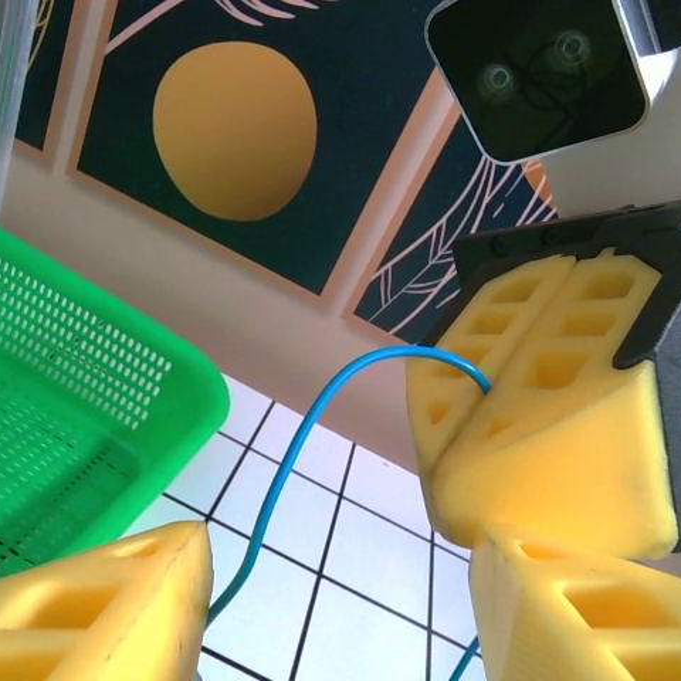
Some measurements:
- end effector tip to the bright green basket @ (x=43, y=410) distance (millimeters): 430
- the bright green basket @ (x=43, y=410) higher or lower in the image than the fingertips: higher
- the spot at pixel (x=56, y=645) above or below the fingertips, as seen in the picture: below
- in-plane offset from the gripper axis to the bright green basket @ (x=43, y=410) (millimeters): 238 to the left, then 178 down
